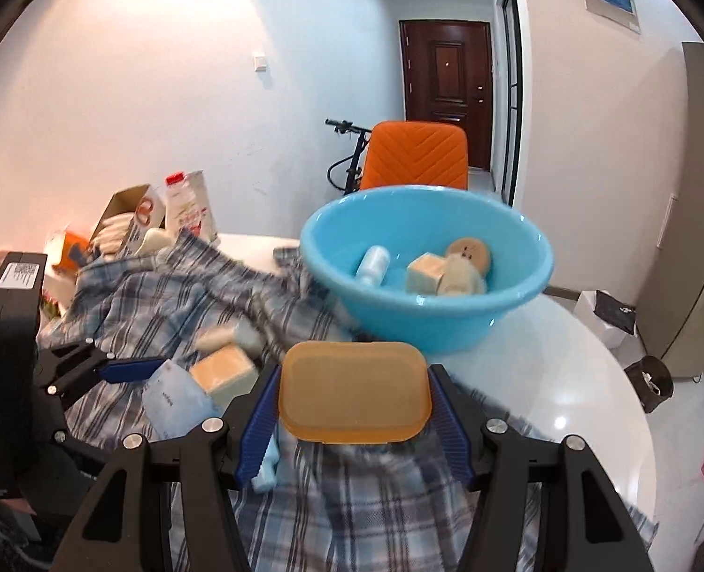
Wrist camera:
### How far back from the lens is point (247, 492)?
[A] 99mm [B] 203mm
[B] 203mm

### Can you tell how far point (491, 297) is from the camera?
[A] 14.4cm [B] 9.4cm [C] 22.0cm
[C] 22.0cm

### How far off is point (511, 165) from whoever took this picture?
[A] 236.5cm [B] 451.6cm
[A] 236.5cm

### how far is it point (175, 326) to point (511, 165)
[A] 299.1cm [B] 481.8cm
[A] 299.1cm

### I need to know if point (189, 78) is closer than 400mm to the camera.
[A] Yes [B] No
[B] No

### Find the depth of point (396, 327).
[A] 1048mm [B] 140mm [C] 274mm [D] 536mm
[C] 274mm

